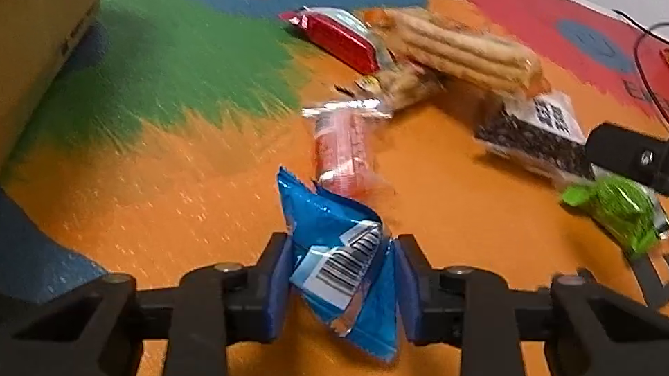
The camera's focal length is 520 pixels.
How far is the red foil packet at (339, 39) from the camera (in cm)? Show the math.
Real span ≈ 2.6 cm
Edges: (330, 54), (355, 16)
Apparent span = √((355 - 330)² + (54 - 16)²) = 45 px
Depth = focal length · real span / apparent span = 520 · 2.6 / 45 = 30.0 cm
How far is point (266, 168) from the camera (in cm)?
21.0
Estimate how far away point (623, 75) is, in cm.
42.8
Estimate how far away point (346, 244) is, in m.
0.143
